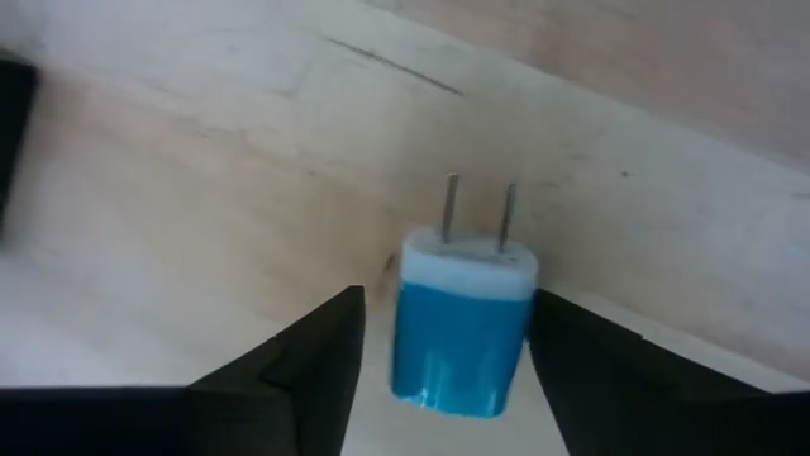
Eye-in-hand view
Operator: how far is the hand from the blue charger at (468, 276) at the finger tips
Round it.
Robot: 1 inch
